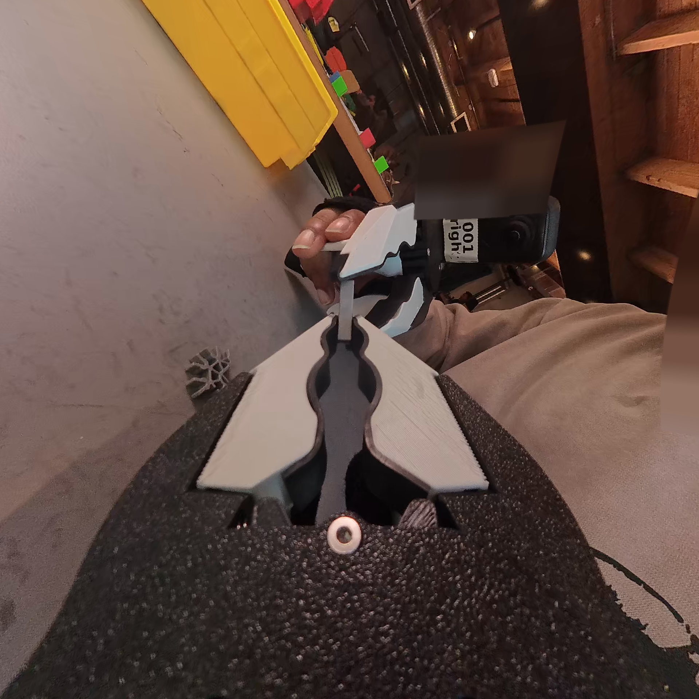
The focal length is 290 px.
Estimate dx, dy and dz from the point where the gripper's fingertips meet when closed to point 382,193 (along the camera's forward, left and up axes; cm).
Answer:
(48.9, -7.1, 32.7)

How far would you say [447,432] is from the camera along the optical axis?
3.02 inches

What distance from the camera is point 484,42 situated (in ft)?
14.96

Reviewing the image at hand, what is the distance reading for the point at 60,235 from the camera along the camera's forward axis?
119mm

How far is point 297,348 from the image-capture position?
109 millimetres

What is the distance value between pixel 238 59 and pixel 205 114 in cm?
7.1

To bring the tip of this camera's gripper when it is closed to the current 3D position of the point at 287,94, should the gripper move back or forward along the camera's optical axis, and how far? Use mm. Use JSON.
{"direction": "forward", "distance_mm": 160}

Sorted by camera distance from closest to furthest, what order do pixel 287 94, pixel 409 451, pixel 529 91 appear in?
pixel 409 451 → pixel 287 94 → pixel 529 91

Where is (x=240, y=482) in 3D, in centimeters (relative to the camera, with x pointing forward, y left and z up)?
(6.4, 2.4, -2.9)

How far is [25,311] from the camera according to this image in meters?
0.10

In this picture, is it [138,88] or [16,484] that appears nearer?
[16,484]

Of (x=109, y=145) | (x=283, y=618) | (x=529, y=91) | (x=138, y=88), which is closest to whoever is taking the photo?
(x=283, y=618)

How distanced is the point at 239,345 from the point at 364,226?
0.333 ft

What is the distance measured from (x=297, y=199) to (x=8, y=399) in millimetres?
414

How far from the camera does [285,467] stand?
67mm

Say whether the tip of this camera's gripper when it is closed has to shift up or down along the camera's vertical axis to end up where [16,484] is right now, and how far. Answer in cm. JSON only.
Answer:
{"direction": "down", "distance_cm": 5.1}

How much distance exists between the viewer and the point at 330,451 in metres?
0.21

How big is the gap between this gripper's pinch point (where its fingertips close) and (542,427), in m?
0.23

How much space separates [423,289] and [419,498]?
184 mm

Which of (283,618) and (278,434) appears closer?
(283,618)

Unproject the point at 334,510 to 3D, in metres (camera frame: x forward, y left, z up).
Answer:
(0.186, 0.010, -0.103)

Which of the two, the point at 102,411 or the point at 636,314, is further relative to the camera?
the point at 636,314

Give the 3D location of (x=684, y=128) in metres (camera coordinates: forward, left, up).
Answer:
(2.798, -3.194, 2.110)

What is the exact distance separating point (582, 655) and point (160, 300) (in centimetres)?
17.8

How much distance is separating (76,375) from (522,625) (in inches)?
5.43

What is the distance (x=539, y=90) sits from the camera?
3.07 m

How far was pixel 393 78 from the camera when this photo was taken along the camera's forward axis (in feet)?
15.99
